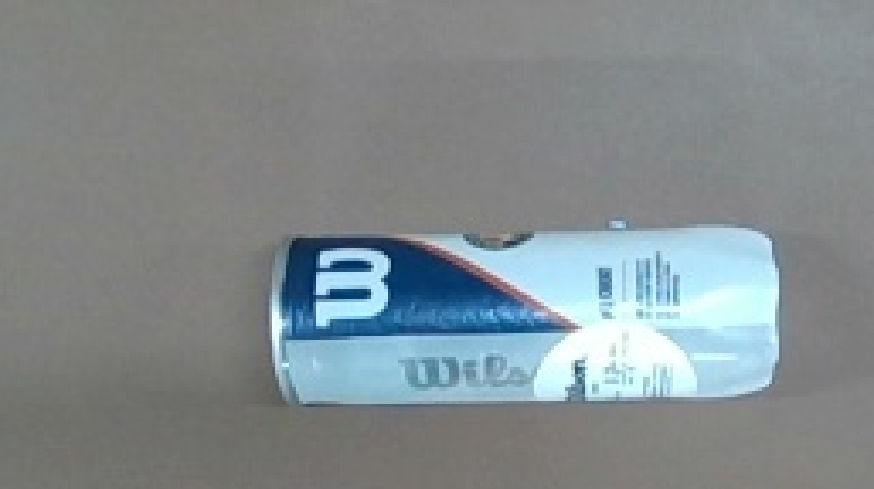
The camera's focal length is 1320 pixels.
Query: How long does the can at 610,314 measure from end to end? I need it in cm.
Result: 20.9 cm.
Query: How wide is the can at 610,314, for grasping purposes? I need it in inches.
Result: 2.7 in.
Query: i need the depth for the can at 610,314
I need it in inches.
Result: 21.4 in.
